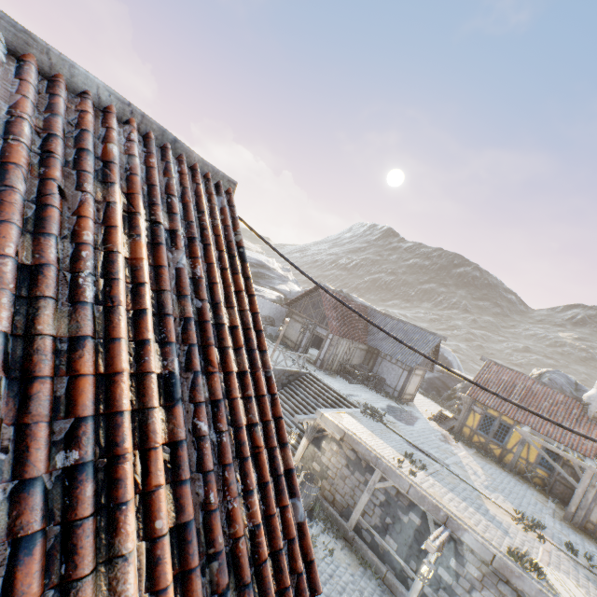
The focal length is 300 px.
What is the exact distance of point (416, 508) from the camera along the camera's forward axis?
11.0 m

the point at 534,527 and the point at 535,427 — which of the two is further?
the point at 535,427

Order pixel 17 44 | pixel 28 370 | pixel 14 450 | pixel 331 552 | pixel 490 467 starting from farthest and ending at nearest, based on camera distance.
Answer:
pixel 490 467
pixel 331 552
pixel 17 44
pixel 28 370
pixel 14 450

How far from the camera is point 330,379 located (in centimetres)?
2123

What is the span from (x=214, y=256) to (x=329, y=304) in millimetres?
20653

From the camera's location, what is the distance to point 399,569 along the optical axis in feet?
34.7

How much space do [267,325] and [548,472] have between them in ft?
68.2

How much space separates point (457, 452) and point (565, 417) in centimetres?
726

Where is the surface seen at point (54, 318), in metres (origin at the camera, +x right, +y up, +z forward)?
(-1.34, -0.11, 1.63)

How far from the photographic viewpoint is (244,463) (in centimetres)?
227

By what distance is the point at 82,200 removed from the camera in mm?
2057

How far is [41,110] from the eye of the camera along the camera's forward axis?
2.15m

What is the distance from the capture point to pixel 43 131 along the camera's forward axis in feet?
6.84

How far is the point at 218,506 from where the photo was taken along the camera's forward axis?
6.38ft

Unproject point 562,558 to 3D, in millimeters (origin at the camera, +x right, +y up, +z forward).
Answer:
(9496, -9329, 10719)

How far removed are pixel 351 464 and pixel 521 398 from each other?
46.0 feet

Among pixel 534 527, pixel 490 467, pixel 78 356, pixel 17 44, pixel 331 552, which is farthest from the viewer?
pixel 490 467

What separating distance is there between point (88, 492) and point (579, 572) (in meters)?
16.3

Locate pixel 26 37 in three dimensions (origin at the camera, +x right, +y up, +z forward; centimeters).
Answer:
(-198, 190, 218)

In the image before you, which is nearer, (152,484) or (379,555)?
(152,484)

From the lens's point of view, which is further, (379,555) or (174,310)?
(379,555)

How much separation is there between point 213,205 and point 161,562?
121 inches

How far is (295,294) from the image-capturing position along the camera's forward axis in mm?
38469
